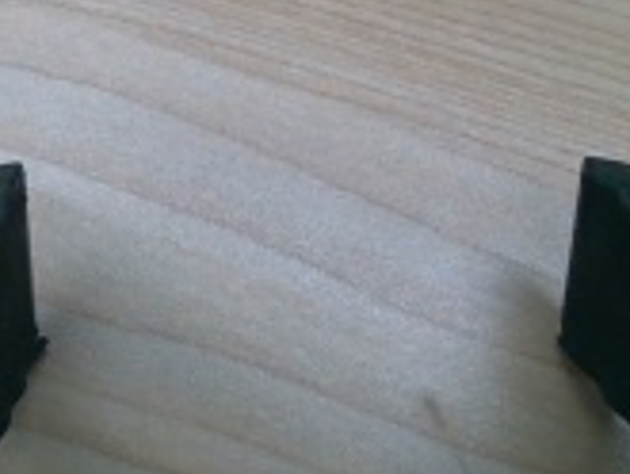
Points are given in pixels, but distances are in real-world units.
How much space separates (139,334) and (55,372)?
11mm

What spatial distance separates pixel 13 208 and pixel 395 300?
51mm

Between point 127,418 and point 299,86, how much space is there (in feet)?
0.177

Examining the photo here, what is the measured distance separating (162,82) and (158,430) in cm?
5.1

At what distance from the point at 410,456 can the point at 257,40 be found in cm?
6.4

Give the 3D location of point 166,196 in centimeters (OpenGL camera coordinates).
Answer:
(-2.1, 0.6, -11.4)

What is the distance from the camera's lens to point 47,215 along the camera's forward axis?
0.111 m

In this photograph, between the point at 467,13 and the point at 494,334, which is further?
the point at 467,13

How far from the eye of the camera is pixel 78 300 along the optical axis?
0.107 meters

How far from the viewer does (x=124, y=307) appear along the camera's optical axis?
0.107 m

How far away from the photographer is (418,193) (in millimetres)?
118

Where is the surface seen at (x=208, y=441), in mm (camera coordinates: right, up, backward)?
(-13, -24, -101)

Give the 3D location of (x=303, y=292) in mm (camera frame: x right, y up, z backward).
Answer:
(-2, -7, -110)

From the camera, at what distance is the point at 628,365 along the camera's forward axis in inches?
3.36

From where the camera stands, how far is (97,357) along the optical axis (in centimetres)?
10.4

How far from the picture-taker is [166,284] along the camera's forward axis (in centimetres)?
10.9

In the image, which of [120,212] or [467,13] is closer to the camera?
[120,212]

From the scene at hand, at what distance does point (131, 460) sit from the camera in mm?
99

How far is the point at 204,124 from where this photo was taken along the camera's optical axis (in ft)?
0.391
